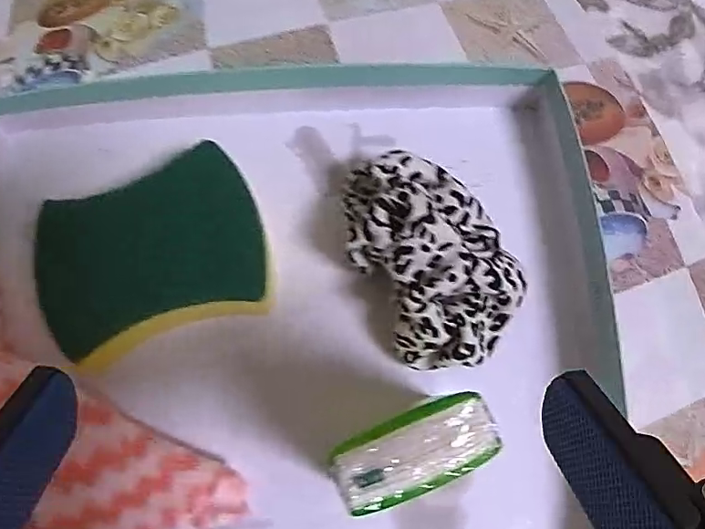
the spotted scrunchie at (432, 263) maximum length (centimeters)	9
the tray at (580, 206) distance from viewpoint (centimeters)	22
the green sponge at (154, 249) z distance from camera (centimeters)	21
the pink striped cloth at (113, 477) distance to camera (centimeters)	18
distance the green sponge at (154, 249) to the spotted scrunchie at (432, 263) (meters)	0.11
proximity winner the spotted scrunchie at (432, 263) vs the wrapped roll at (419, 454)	wrapped roll
